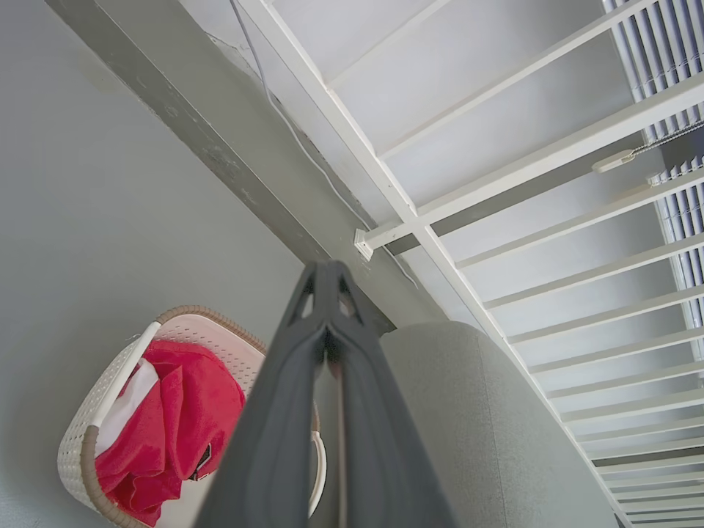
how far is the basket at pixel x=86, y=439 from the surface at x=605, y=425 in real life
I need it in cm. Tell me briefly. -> Close to 168.8 centimetres.
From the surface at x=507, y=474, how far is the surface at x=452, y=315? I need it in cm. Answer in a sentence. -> They're about 92.1 centimetres apart.
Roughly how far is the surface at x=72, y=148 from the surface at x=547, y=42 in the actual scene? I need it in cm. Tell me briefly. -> Best guess: 99.6 centimetres.
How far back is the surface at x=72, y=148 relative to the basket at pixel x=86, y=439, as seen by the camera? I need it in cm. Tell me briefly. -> 20.3 centimetres.
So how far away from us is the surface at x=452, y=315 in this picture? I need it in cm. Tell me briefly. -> Maybe 144.9 centimetres.
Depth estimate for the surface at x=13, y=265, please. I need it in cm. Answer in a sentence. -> The surface at x=13, y=265 sits about 37.9 centimetres away.
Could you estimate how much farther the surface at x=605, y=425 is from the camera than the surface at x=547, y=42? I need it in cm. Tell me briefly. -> Close to 57.9 centimetres.
